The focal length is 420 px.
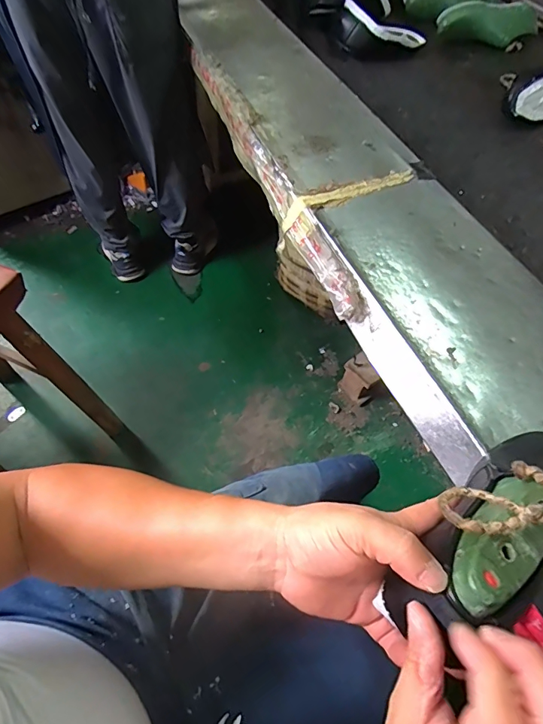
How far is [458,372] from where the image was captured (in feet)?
1.602

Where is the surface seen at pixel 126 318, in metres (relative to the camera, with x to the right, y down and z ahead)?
(-0.480, -0.142, 1.387)

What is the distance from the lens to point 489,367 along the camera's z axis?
49.3 centimetres

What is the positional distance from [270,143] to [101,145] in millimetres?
642

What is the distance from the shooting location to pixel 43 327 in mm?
1331

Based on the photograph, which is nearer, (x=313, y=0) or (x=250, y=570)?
(x=250, y=570)

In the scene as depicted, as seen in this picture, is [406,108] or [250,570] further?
[406,108]

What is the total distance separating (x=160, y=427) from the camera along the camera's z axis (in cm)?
119.1

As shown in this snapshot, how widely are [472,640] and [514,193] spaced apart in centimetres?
75.7

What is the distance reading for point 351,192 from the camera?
2.202 ft

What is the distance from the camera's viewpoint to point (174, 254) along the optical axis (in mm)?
1470

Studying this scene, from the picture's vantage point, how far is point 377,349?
52.6 cm

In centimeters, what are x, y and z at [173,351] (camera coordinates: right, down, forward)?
(-31.2, -3.1, 133.4)

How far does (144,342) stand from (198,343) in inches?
6.81

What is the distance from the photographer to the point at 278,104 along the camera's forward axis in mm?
819

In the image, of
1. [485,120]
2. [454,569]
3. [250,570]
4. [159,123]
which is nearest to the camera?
[454,569]

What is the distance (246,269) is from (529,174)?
910 mm

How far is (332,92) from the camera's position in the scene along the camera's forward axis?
827 millimetres

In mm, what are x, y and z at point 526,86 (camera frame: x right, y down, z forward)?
(481, -520, 829)

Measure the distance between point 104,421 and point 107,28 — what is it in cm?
88.4

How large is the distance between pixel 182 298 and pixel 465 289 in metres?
1.053

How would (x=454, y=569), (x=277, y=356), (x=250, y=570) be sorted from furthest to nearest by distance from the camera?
(x=277, y=356) > (x=250, y=570) > (x=454, y=569)

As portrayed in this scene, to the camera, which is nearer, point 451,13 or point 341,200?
point 341,200
